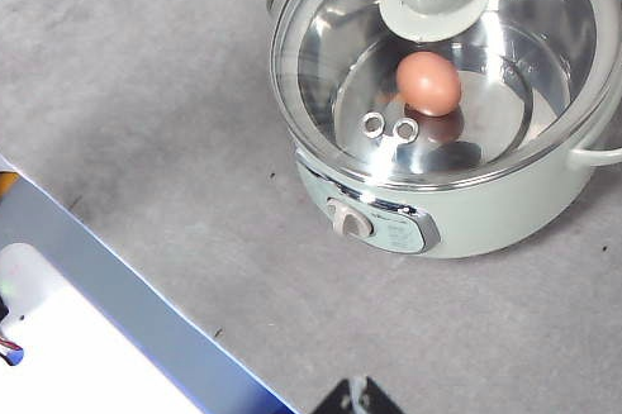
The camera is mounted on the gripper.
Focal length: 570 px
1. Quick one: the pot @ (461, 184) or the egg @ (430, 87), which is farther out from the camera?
The egg
